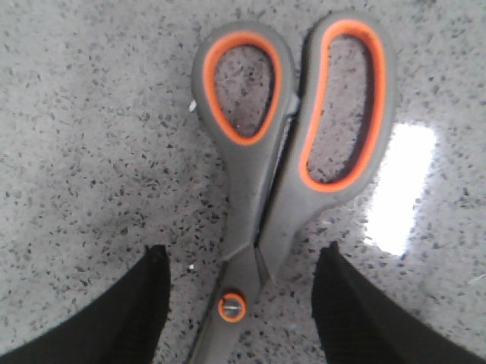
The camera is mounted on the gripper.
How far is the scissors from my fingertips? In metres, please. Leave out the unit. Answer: 0.035
